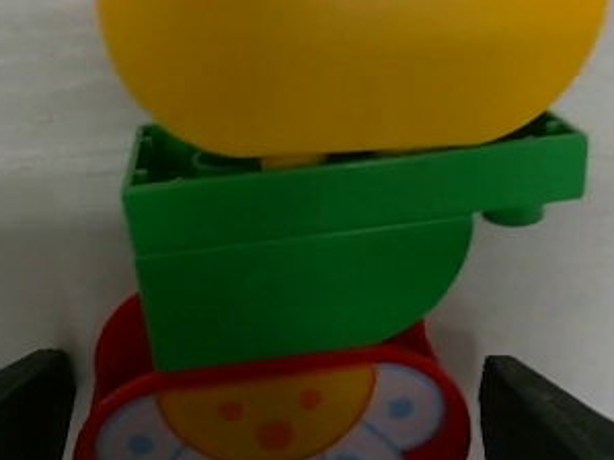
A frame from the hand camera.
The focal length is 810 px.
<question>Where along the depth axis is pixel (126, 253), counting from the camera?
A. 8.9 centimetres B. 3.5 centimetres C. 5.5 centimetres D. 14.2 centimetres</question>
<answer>D.</answer>
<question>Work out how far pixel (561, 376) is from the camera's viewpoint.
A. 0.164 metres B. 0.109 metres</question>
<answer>A.</answer>
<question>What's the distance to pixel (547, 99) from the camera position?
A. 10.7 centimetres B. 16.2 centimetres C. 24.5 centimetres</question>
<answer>A.</answer>
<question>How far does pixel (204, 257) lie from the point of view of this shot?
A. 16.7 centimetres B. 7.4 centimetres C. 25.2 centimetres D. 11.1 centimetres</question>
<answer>D.</answer>
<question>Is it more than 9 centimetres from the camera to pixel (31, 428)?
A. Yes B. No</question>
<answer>A.</answer>
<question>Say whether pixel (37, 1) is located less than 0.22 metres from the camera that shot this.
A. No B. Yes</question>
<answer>B.</answer>
